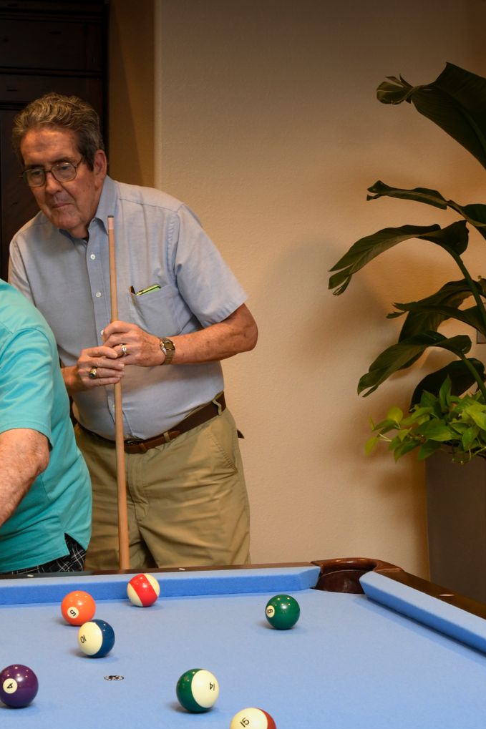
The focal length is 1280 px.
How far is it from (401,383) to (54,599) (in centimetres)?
196

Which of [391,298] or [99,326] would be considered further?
[391,298]

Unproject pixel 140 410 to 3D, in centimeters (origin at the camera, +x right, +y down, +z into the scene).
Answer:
(-24, 11, 300)

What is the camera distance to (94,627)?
5.21 feet

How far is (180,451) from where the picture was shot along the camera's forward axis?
3025 mm

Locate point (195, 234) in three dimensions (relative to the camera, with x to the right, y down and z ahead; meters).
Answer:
(-0.11, -0.29, 2.95)

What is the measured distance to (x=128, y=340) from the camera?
2.76m

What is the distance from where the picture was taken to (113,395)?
3.00m

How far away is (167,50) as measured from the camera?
11.3ft

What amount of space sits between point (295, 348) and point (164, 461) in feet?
2.37

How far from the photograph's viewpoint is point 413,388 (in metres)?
3.75

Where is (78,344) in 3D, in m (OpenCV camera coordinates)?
(-0.39, -0.05, 3.02)

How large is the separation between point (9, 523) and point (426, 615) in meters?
0.93

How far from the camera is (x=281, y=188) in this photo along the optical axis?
11.7 feet

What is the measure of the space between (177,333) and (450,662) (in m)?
1.56

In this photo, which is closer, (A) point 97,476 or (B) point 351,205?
(A) point 97,476

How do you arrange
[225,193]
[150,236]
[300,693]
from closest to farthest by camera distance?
[300,693]
[150,236]
[225,193]

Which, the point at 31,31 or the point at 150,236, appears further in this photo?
the point at 31,31

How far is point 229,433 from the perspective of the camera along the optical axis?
122 inches

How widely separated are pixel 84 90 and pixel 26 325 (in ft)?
5.39

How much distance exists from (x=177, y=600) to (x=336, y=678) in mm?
503

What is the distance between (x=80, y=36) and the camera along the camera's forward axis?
3735 millimetres

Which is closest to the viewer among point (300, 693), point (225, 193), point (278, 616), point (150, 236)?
point (300, 693)
